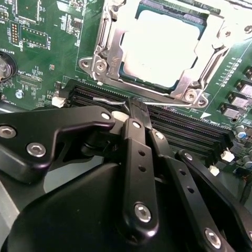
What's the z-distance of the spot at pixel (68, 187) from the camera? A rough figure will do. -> Close to 7 cm.
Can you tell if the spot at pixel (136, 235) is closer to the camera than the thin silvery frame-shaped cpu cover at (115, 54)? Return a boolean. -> true
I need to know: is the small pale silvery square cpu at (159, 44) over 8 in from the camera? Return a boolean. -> false
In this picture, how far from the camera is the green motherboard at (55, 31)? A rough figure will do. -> It's 14 cm away.
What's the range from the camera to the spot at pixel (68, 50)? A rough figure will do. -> Somewhere near 15 cm.
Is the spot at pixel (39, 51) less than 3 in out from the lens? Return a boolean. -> false
